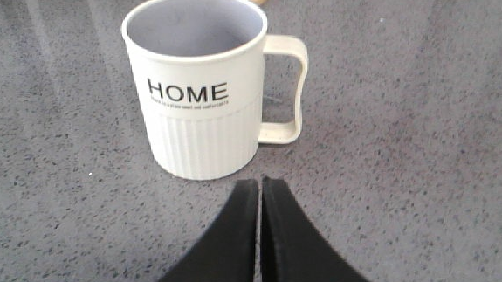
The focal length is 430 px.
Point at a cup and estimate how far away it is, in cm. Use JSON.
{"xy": [199, 44], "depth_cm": 30.3}
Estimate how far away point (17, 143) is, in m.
0.309
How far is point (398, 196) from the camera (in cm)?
27.6
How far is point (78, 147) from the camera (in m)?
0.307
